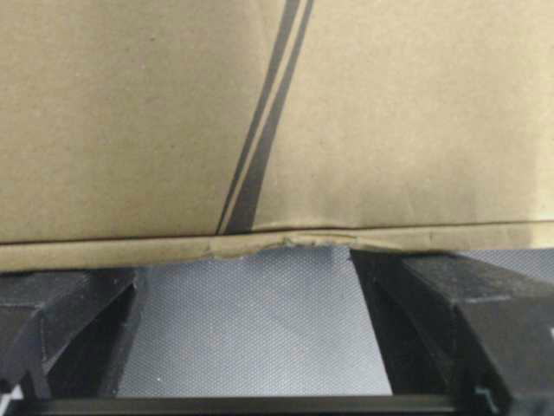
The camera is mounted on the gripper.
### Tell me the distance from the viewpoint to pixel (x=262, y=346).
Around 5.6 inches

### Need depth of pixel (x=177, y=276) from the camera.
Around 5.7 inches

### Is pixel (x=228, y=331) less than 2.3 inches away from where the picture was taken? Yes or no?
No

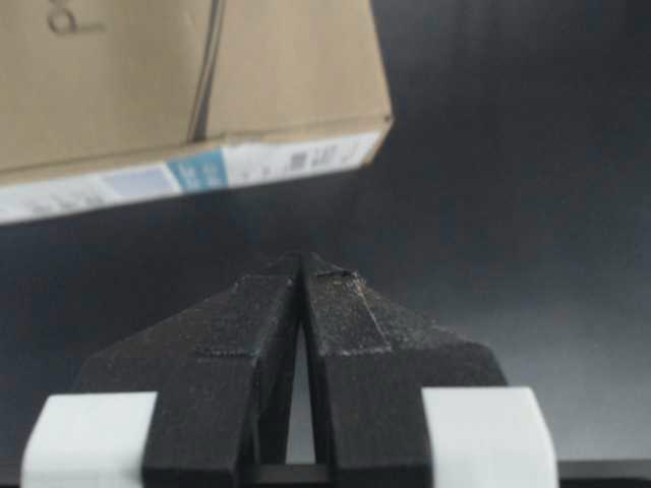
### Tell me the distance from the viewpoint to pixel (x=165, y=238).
Around 10.1 inches

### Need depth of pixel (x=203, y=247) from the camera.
Around 10.1 inches

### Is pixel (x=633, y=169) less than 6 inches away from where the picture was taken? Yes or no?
No

